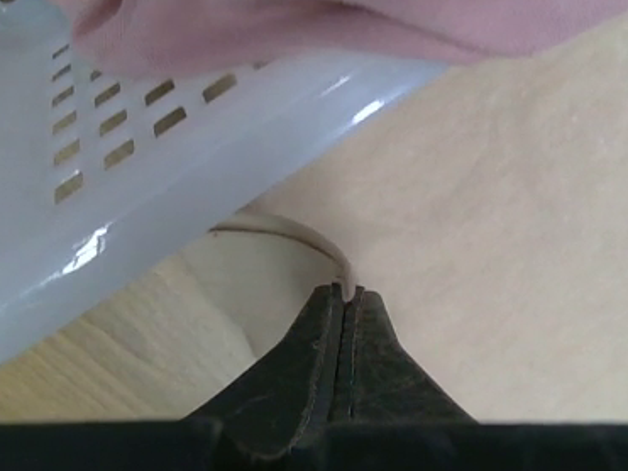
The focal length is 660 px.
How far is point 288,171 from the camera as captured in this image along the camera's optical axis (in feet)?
0.352

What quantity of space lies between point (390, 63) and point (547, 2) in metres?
0.025

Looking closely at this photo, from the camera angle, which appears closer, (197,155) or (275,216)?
(197,155)

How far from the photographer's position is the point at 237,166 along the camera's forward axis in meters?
0.106

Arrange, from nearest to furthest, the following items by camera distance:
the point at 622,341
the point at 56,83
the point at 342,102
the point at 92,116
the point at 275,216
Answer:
the point at 342,102, the point at 92,116, the point at 56,83, the point at 275,216, the point at 622,341

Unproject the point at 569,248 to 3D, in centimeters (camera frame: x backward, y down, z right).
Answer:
(-25.0, 0.5, 10.0)

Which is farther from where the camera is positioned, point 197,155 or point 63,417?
point 63,417

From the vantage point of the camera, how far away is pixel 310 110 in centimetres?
10.4

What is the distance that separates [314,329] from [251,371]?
0.069 feet

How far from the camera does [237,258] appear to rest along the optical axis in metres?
0.226

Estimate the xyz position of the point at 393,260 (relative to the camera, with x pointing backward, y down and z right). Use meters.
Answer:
(-0.238, 0.009, 0.029)

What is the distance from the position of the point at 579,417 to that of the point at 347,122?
234 mm

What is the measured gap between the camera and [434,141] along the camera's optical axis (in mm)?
224

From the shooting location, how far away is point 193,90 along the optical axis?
4.67 inches

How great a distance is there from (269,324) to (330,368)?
0.141 meters

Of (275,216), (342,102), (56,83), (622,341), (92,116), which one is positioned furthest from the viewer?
(622,341)

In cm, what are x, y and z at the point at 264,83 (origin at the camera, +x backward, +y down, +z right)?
(-10.8, -2.4, -0.8)

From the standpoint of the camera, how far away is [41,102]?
151 millimetres

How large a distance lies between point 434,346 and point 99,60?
167 millimetres

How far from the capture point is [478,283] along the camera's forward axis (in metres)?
0.248

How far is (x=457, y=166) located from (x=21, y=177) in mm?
146

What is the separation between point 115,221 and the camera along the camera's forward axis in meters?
0.108

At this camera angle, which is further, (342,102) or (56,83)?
(56,83)
